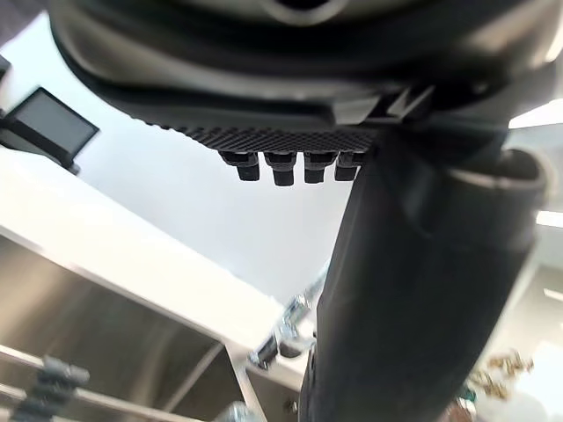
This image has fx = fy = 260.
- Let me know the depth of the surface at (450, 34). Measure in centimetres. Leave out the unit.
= 3.9
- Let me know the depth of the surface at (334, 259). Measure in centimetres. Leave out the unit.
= 7.4
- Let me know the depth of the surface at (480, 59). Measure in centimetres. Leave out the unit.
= 4.2
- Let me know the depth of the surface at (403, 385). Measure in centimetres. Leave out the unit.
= 6.0
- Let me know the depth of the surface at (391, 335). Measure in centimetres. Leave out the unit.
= 5.7
